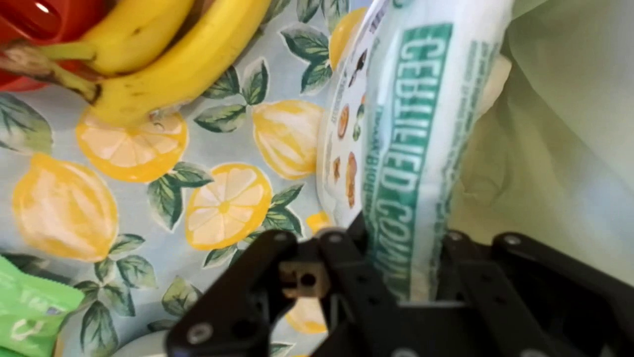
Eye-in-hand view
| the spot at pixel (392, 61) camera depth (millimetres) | 110 |
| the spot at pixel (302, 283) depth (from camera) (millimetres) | 118 |
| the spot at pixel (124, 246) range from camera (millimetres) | 304 |
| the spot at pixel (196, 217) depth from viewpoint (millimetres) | 314 |
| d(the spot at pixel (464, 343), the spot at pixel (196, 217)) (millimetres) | 269 |
